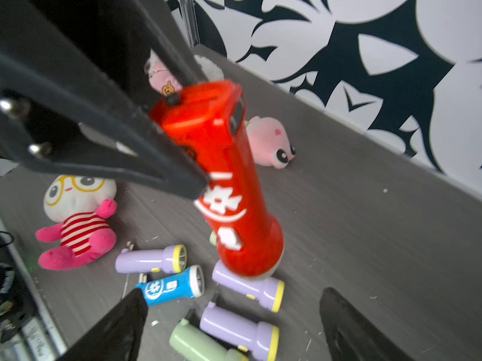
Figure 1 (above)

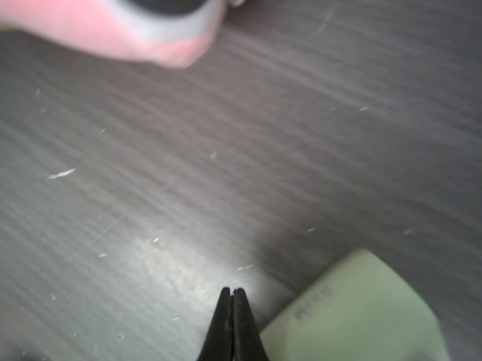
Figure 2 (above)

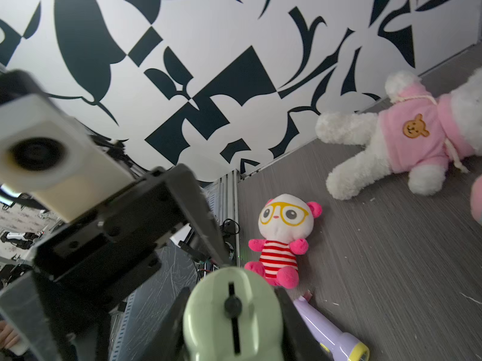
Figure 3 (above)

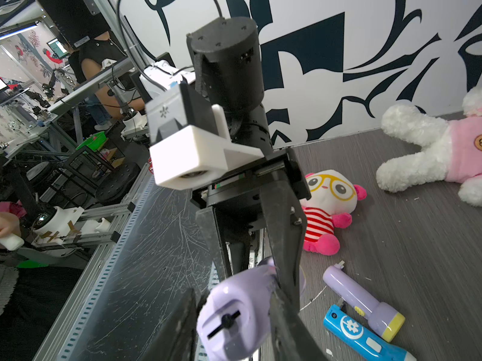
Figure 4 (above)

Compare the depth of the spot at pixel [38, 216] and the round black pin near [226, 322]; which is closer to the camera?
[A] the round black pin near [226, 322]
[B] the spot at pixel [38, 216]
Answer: [A]
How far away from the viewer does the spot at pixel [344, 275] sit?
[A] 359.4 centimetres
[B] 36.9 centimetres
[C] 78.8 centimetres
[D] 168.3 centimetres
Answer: [B]
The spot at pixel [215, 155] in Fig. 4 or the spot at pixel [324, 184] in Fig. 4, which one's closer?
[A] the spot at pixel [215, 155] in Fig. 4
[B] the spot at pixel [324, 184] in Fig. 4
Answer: [A]
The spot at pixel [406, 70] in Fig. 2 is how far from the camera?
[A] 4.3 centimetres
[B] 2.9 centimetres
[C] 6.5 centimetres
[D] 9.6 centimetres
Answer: [D]
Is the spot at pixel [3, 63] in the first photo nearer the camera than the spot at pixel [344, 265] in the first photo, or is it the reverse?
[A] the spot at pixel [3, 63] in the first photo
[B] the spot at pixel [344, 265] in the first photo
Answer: [A]
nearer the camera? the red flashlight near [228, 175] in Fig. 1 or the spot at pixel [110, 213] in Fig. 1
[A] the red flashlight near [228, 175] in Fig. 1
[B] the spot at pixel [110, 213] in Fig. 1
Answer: [A]
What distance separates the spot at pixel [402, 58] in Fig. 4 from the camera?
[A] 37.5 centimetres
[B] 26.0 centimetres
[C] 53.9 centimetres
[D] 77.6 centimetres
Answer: [C]
